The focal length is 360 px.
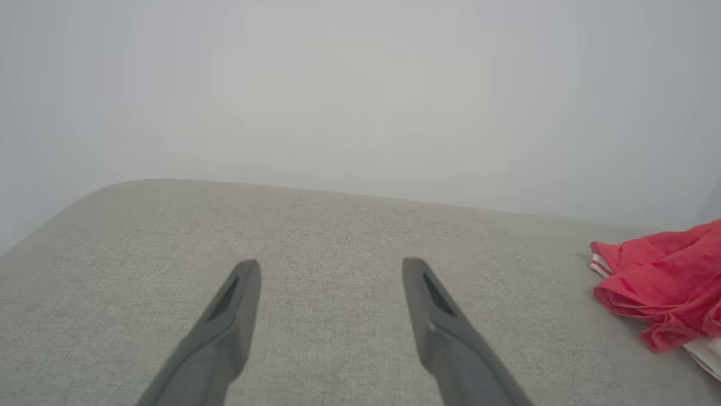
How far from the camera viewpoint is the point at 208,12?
47.5 centimetres

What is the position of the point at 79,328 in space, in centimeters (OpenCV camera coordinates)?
(-17.8, 8.0, 21.0)

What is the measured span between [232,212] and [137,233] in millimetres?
81

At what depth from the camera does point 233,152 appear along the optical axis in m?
0.58

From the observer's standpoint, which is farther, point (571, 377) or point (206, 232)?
point (206, 232)

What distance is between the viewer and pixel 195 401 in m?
0.06

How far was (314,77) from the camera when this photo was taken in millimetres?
536

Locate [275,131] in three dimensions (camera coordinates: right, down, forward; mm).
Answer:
(-137, -115, 569)

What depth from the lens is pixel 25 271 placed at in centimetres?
25.1

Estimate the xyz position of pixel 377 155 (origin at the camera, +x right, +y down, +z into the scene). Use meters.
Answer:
(0.027, -0.079, 0.611)

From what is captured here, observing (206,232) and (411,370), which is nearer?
(411,370)

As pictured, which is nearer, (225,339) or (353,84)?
(225,339)

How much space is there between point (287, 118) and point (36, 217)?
0.50 metres

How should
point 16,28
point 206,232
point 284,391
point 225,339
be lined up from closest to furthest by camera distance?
point 225,339 < point 284,391 < point 206,232 < point 16,28

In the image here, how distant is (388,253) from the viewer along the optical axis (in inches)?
11.48

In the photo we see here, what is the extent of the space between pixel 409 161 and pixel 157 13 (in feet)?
1.42

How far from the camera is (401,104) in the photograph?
57.4 cm

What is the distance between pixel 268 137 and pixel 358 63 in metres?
0.18

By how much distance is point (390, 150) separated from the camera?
60.9 cm

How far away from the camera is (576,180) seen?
2.260ft

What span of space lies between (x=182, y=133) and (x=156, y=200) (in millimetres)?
253

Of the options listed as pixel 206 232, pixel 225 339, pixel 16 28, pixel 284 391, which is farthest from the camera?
pixel 16 28

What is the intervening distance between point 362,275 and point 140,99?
47.2cm
